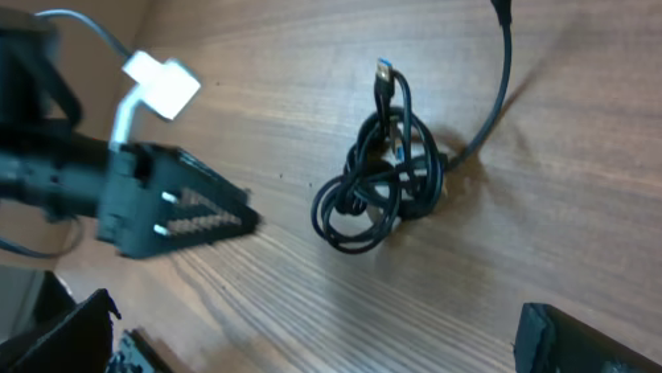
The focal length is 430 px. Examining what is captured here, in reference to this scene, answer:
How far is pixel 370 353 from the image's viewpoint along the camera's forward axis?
1.274ft

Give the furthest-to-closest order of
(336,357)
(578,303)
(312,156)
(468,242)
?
(312,156)
(336,357)
(468,242)
(578,303)

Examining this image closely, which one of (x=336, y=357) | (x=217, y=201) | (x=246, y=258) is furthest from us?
(x=246, y=258)

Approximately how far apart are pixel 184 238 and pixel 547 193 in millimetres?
261

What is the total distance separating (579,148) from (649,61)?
74 mm

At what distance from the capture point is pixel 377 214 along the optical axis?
415mm

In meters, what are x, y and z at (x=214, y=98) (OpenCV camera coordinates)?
(-0.180, -0.136, 0.651)

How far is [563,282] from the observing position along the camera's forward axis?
12.01 inches

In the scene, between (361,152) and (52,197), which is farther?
(361,152)

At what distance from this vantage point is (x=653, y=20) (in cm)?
30.2

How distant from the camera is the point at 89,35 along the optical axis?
2.779 feet

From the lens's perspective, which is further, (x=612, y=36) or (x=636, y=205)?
(x=612, y=36)

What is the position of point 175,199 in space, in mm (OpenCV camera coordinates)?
(-96, 8, 263)

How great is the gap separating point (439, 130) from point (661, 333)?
0.703 ft

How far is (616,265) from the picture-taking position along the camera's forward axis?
0.288 m

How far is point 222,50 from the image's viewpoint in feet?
2.187

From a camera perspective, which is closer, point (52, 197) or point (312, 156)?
point (52, 197)

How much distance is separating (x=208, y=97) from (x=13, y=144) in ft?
1.360

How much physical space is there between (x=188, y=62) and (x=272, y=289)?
0.455 m

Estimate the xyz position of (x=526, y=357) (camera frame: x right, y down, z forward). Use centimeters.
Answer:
(4.4, 3.9, 9.9)

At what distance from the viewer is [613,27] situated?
0.317 metres

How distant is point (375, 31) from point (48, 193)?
0.352 m

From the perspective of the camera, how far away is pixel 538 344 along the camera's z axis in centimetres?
9.3
